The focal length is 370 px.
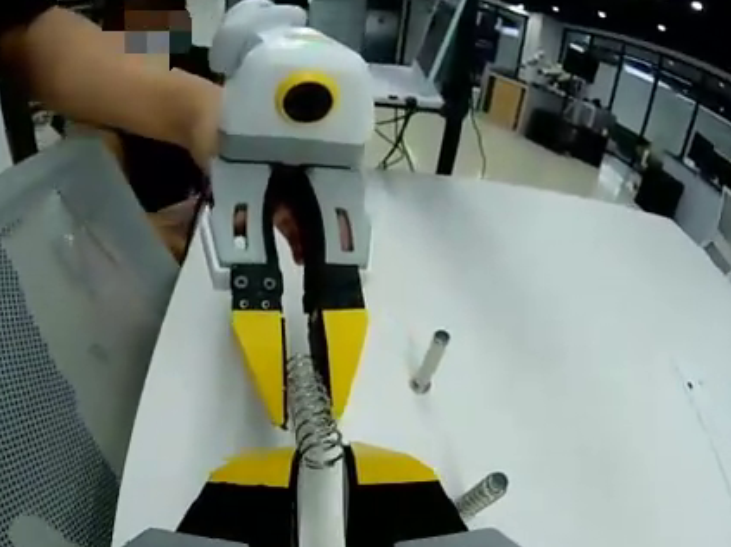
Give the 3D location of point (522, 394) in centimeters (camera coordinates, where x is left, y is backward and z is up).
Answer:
(-13.7, -28.2, -10.0)

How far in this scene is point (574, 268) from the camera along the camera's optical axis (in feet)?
1.523

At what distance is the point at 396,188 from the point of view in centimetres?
56.5

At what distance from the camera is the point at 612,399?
287 millimetres

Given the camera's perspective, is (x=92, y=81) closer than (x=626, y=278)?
Yes

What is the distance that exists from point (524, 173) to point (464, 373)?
11.304ft

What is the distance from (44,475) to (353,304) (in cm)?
22.1

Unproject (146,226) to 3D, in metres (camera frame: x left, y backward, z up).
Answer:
(0.212, -0.310, 0.048)

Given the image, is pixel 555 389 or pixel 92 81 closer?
pixel 92 81

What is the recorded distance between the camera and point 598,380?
0.999 feet

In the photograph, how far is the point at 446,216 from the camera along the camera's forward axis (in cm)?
51.3

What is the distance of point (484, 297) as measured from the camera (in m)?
0.379

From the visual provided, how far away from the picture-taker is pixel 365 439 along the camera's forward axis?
233 millimetres

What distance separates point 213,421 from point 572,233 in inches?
23.45

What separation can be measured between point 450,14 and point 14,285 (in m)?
0.575

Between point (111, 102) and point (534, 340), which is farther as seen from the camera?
point (534, 340)

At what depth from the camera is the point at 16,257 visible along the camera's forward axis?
0.162 metres
